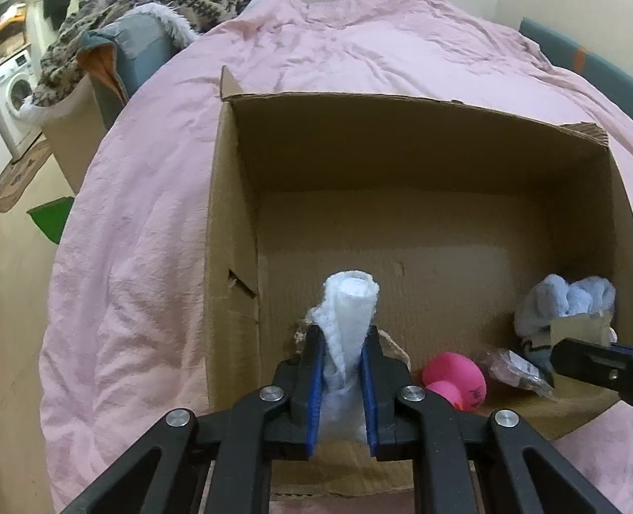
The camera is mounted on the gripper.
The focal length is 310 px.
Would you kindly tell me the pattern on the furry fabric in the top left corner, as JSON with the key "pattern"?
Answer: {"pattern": "animal print"}
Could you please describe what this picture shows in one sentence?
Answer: A black two-fingered gripper holds a rolled white cloth over an open cardboard box containing a few small items, set on a pink bedspread.
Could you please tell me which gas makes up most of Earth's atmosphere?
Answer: Nitrogen
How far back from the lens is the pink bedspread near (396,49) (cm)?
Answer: It's roughly 76.1 cm from the lens.
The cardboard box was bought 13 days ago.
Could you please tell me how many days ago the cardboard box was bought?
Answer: 13 days ago
